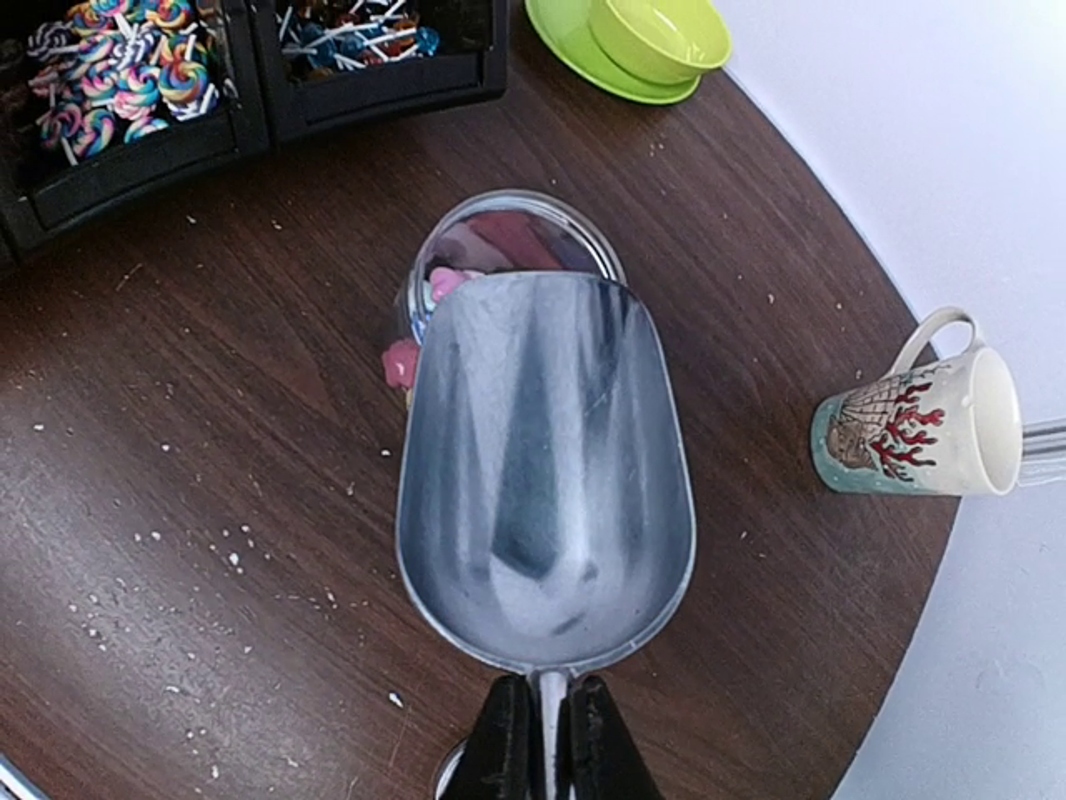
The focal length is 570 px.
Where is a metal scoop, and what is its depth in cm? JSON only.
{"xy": [545, 524], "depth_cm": 11.9}
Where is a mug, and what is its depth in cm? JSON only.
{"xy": [935, 429], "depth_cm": 27.8}
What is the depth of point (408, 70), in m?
0.23
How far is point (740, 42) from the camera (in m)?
0.41
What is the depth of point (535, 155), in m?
0.33
